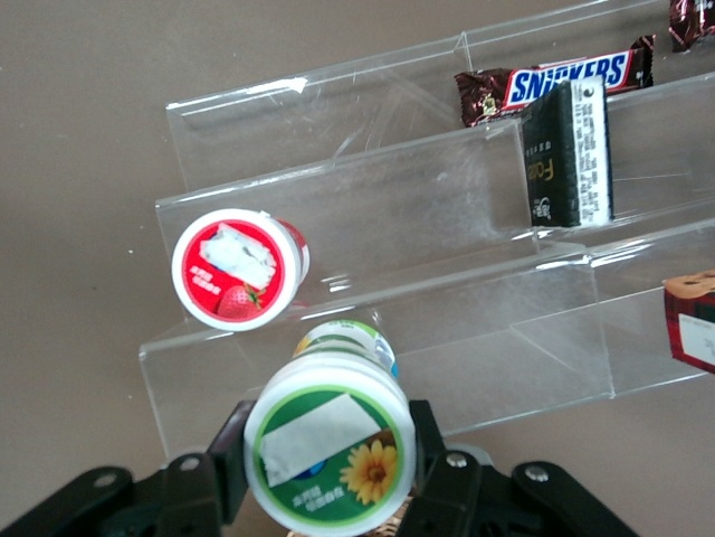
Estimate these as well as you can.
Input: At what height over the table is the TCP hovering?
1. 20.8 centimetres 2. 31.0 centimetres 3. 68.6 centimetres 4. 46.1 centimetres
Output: 1.
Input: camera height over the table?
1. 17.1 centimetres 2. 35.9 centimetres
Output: 2.
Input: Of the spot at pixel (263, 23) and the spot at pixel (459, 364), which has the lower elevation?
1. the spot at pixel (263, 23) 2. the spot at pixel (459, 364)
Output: 1.
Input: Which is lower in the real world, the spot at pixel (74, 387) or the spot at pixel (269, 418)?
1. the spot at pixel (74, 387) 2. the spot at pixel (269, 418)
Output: 1.
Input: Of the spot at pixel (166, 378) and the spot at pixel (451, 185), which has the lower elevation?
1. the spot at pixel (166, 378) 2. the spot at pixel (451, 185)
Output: 2.
